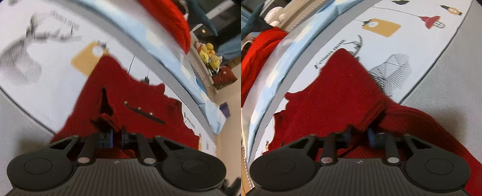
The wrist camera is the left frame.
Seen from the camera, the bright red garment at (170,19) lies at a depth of 42 cm.
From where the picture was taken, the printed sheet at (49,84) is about 17 cm away.
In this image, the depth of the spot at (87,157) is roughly 6 cm.
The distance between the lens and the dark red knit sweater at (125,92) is 22 cm.
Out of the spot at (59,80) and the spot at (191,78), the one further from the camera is the spot at (191,78).
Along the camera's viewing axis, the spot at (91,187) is 4 cm out.
